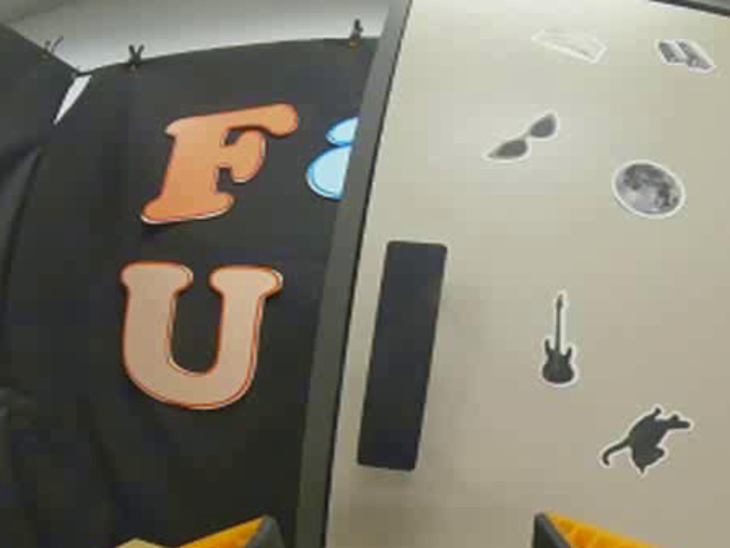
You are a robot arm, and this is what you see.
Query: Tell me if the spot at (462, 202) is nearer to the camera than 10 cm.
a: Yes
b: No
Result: b
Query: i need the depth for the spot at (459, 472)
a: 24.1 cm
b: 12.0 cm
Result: a
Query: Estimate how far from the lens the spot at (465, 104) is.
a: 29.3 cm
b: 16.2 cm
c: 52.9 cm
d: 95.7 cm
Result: a
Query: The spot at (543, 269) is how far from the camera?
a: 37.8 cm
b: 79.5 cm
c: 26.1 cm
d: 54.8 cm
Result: c
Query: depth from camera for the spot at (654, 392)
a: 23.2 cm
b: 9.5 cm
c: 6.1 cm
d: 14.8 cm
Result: a
